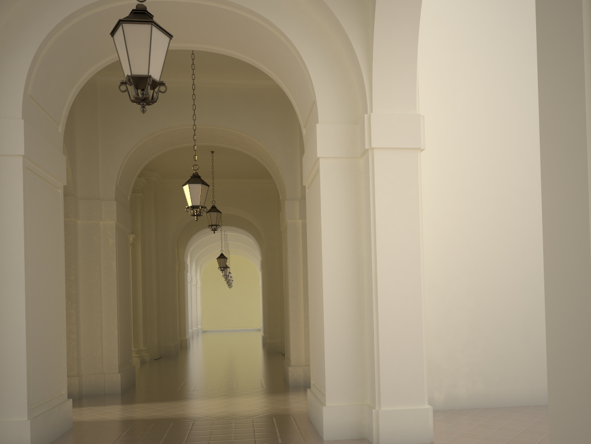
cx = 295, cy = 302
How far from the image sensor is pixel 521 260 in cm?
820

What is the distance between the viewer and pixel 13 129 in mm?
6015

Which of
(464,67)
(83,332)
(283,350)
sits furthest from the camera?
(283,350)

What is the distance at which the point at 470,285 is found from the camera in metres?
8.10

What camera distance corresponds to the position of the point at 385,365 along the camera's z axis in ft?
20.0

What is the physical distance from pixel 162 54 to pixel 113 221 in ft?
22.7

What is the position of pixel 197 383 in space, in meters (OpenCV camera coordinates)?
(-2.29, 1.86, 11.74)

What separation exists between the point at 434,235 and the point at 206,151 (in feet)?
31.9

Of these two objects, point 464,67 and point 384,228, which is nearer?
point 384,228

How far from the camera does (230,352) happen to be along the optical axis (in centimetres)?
2013

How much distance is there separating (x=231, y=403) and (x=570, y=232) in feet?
24.2

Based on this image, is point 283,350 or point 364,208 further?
point 283,350

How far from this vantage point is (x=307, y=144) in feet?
23.7

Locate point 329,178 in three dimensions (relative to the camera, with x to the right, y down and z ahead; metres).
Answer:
(0.44, -1.59, 6.45)

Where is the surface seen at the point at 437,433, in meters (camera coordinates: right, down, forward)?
(1.84, 1.69, 6.56)

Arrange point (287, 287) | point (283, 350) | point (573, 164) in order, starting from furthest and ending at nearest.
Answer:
1. point (283, 350)
2. point (287, 287)
3. point (573, 164)

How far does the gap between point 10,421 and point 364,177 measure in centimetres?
519

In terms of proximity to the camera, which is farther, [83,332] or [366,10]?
[83,332]

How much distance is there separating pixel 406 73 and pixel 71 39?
4300mm

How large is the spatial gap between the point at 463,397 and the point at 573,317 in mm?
5950

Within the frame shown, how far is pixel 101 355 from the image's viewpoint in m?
10.4

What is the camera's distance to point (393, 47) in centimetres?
605

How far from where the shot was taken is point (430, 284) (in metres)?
8.03
